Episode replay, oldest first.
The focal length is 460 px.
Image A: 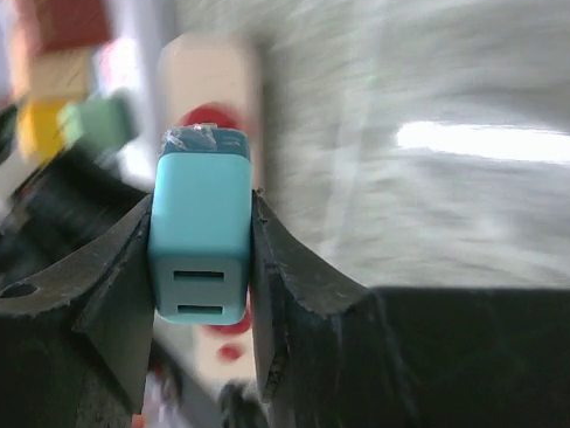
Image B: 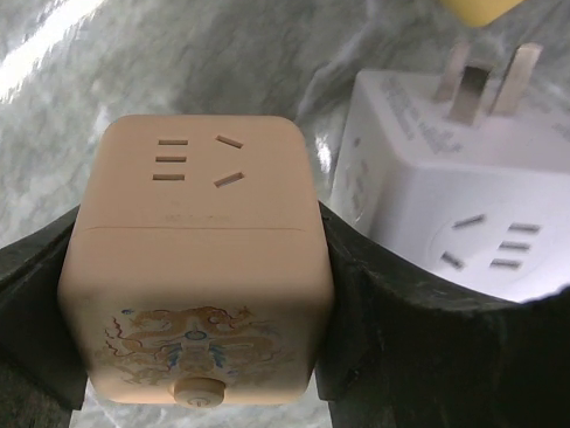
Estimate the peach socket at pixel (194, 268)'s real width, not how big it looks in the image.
5.5 centimetres
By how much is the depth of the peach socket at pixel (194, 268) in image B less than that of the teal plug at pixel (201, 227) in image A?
2.6 centimetres
